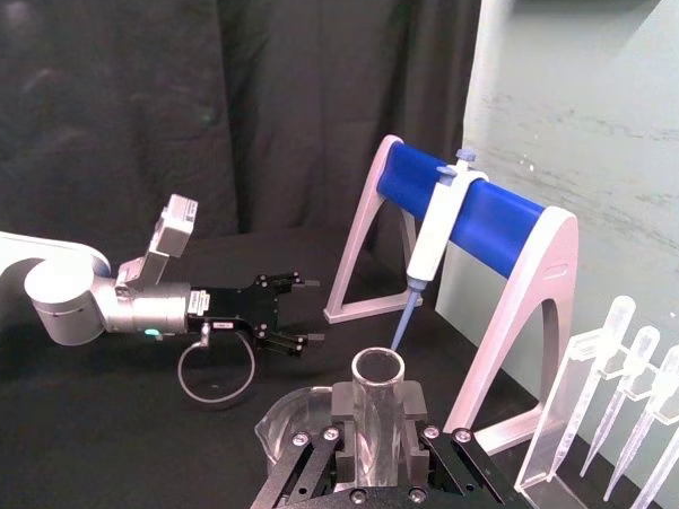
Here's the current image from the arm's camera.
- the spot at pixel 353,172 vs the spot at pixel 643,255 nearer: the spot at pixel 643,255
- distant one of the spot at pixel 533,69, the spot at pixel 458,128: the spot at pixel 458,128
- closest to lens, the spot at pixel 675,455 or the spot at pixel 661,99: the spot at pixel 675,455
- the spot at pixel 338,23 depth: 81 cm
